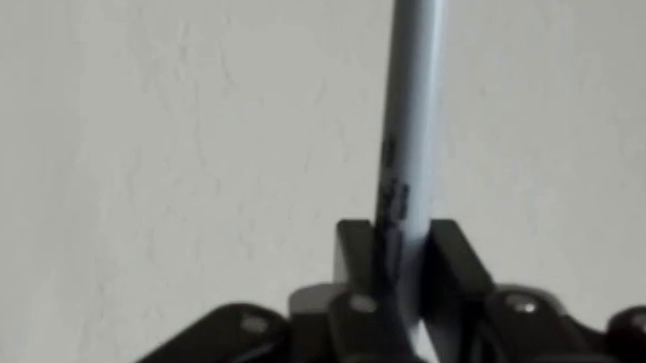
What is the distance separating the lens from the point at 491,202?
1.283 ft

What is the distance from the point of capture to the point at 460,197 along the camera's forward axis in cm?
38.4

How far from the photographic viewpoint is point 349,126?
35.6 centimetres

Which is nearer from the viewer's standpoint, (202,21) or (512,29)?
(202,21)

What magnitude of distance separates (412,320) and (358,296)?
3.2cm

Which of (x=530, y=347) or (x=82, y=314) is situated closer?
(x=530, y=347)

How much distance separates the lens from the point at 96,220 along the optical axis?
0.318 m

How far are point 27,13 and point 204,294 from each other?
0.140 m

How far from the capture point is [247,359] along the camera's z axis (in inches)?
4.37

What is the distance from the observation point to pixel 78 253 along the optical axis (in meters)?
0.317

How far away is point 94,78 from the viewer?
310 mm

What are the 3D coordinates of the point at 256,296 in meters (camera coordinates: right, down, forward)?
(-0.031, 0.052, 0.350)

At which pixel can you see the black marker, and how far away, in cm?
[411,91], 14.6 cm

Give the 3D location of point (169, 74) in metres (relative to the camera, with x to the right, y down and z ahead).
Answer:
(-0.065, -0.045, 0.322)

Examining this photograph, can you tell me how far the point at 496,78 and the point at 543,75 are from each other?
0.027 m

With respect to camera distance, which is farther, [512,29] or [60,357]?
[512,29]

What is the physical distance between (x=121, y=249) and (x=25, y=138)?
0.061 metres

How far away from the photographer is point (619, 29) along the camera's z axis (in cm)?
40.5
